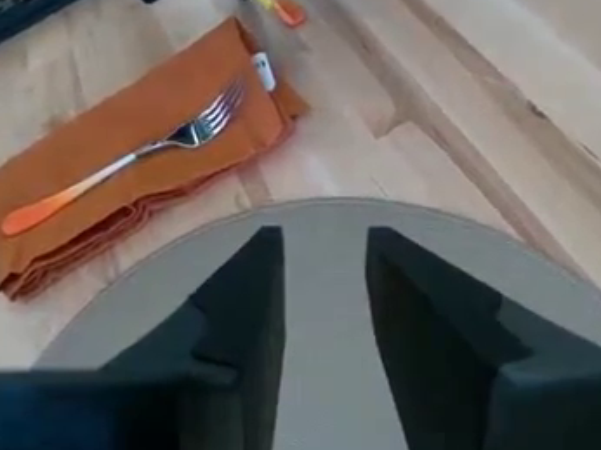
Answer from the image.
[request] Distance, please: fingertips to the fork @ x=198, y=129.
[reply] 11.2 inches.
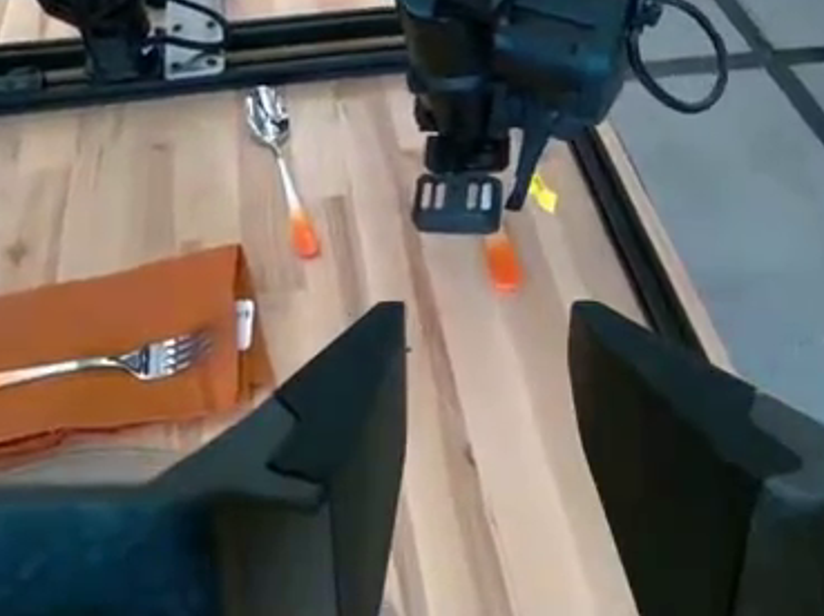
[request] Distance, please: fingertips to the orange handle @ x=505, y=268.
[reply] 16.6 inches.
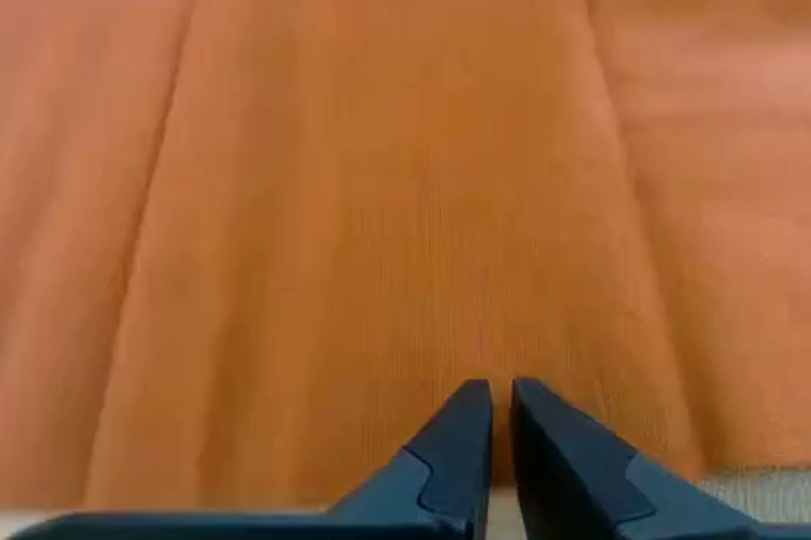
[request] Distance, please: fingertips to the cloth @ x=268, y=202.
[reply] 2.9 inches.
